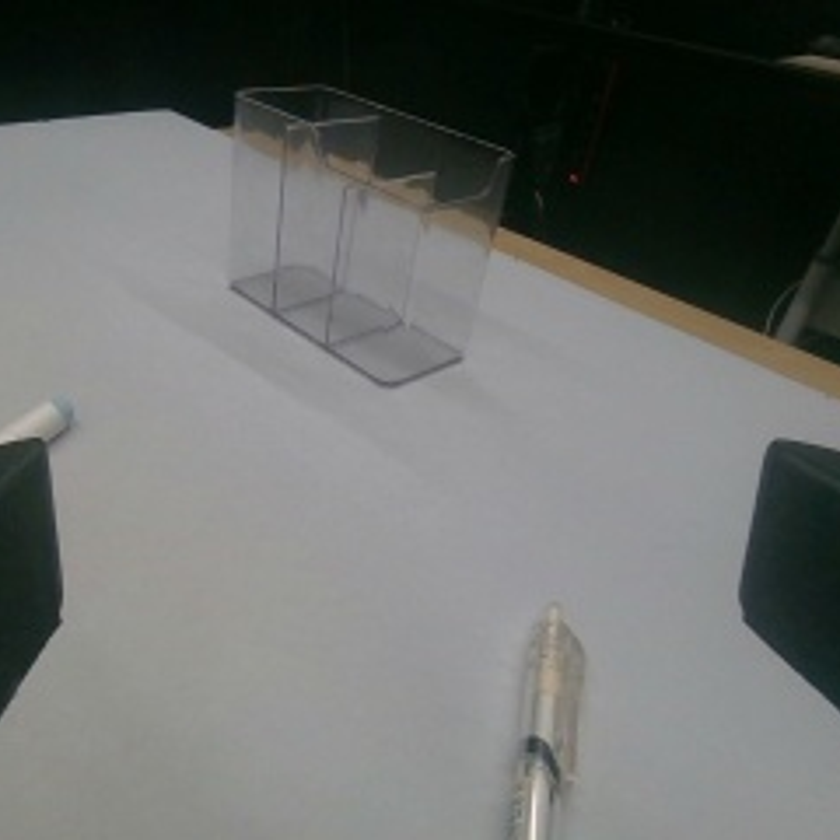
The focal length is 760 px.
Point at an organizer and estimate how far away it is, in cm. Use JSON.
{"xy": [365, 190], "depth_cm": 32.0}
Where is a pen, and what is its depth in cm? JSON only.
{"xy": [558, 656], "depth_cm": 22.0}
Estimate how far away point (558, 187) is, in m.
2.039
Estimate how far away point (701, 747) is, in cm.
20.9
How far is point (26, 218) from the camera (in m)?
0.465
